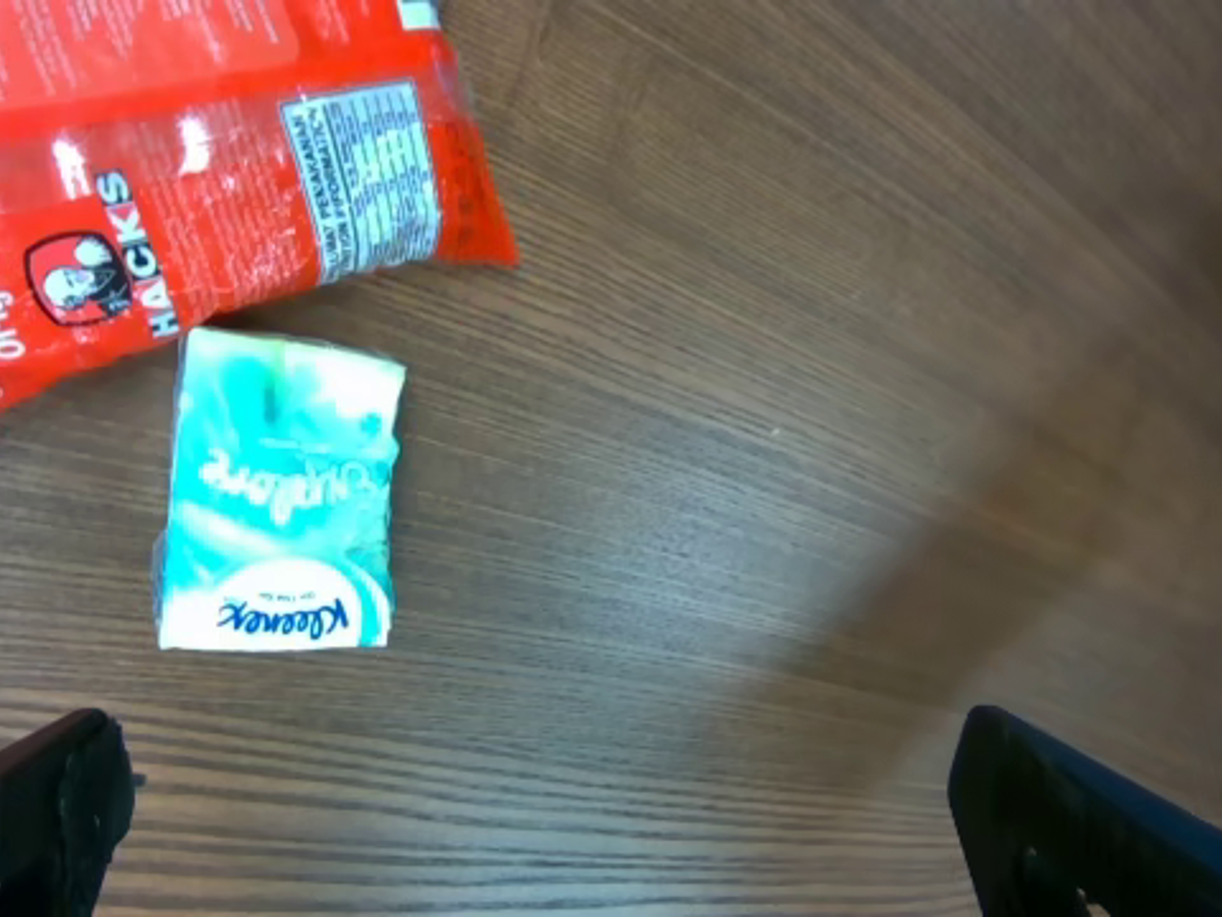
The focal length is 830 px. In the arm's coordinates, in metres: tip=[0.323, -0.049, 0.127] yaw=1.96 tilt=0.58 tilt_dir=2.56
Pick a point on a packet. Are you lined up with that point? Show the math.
Packet: at (271, 556)
Where the gripper would land: (311, 545)
Error right in the picture ~ -0.009 m
Error up in the picture ~ -0.002 m
Picture right, in the arm's axes = (cos(yaw), sin(yaw)) = (cos(1.96), sin(1.96)) = (-0.379, 0.925)
Picture up, in the arm's axes = (-sin(yaw), cos(yaw)) = (-0.925, -0.379)
Move = error right * picture right + error up * picture up = -0.009 * (-0.379, 0.925) + (-0.002) * (-0.925, -0.379) = (0.005, -0.008) m
Target = tip + move = (0.323, -0.049) + (0.005, -0.008) = (0.328, -0.057) m
Length of the move = sqrt(0.005**2 + (-0.008)**2) = 0.009 m
Lined up (within 0.02 m)? 0.009 < 0.02, so yes
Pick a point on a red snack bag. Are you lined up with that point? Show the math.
Red snack bag: at (128, 164)
Where the gripper would land: (311, 545)
Error right in the picture ~ -0.035 m
Error up in the picture ~ 0.080 m
Picture right, in the arm's axes = (cos(yaw), sin(yaw)) = (cos(1.96), sin(1.96)) = (-0.379, 0.925)
Picture up, in the arm's axes = (-sin(yaw), cos(yaw)) = (-0.925, -0.379)
Move = error right * picture right + error up * picture up = -0.035 * (-0.379, 0.925) + 0.080 * (-0.925, -0.379) = (-0.061, -0.063) m
Target = tip + move = (0.323, -0.049) + (-0.061, -0.063) = (0.262, -0.112) m
Length of the move = sqrt((-0.061)**2 + (-0.063)**2) = 0.088 m
Lined up (within 0.02 m)? 0.088 >= 0.02, so no
